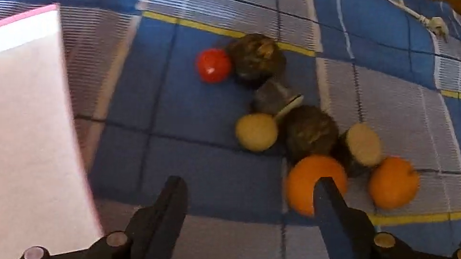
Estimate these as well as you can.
1. If the photo were rotated 90 degrees clockwise, which would be further right: the small yellow fruit at <256, 133> or the red tomato at <213, 65>?
the red tomato
2. If you slide a card upward over the picture from the bottom, which of the small yellow fruit at <256, 133> or the red tomato at <213, 65> disappears later?
the red tomato
